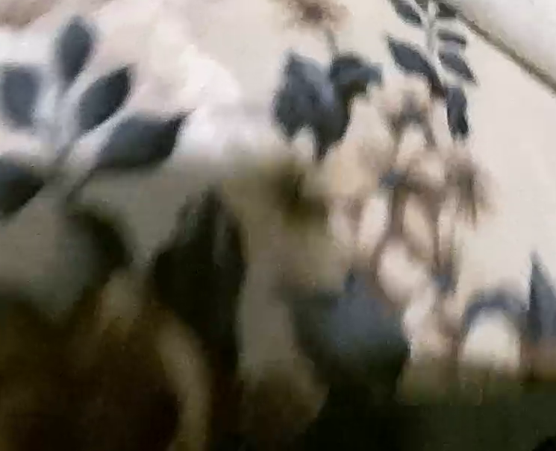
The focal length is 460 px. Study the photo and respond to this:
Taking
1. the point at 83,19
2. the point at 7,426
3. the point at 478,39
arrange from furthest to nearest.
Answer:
the point at 478,39, the point at 83,19, the point at 7,426

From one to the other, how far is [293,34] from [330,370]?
13.1 centimetres

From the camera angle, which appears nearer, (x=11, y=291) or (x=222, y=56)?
(x=11, y=291)

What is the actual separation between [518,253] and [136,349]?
17.7 cm

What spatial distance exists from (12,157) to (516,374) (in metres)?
0.22

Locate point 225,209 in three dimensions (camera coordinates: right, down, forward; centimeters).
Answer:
(-1.7, -0.5, 14.8)

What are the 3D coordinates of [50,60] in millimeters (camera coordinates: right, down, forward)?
(-80, -58, 135)

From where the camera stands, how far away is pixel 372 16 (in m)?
0.20

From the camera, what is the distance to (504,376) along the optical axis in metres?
0.18

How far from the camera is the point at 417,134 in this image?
0.19m

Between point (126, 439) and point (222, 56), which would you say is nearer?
point (126, 439)

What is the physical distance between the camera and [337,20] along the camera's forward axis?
0.19 metres

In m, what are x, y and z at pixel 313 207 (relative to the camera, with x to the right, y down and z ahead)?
(0.012, -0.006, 0.161)

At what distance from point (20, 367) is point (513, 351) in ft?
0.65

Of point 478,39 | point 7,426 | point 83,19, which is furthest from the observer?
point 478,39

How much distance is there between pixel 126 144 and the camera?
5.51 inches

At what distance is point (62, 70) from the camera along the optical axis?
0.448 ft

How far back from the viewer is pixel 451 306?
176 mm

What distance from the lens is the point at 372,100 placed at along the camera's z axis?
0.18 m

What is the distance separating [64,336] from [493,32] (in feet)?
0.83

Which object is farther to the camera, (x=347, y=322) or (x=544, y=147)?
(x=544, y=147)

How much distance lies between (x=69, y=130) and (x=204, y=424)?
10.0cm

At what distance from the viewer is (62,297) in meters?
0.12
